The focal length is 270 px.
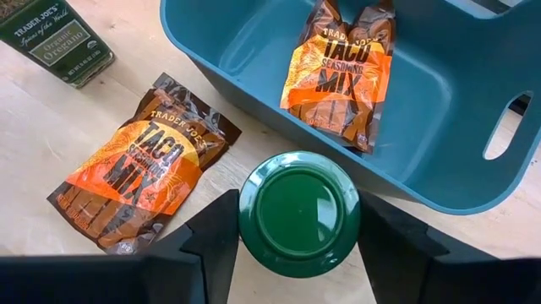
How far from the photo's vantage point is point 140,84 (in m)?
0.218

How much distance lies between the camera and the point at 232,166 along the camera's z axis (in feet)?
0.678

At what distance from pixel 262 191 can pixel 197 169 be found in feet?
0.394

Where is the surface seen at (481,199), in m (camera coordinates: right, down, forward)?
(0.101, 0.023, 0.131)

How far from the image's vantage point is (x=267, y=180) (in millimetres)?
94

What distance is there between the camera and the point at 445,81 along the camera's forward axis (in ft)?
0.706

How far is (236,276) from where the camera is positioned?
0.192 m

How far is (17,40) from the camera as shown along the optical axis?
0.159 meters

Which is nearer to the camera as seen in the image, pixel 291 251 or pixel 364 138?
pixel 291 251

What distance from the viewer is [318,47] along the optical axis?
20.7 centimetres

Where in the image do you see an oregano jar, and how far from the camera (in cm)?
(55, 38), 17.3 cm

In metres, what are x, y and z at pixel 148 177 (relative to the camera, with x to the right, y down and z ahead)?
(-0.086, 0.017, 0.190)

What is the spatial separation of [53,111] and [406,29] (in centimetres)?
28.2

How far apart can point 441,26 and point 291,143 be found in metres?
0.136

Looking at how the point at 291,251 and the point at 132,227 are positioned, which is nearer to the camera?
the point at 291,251

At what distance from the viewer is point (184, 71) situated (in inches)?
8.68

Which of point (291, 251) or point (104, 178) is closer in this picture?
point (291, 251)

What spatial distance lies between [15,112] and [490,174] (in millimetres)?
325
